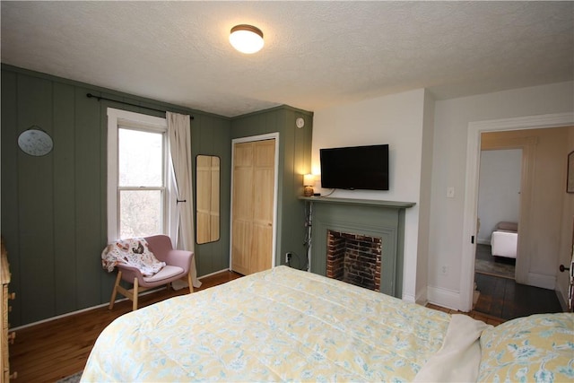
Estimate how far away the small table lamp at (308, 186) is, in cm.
386.3
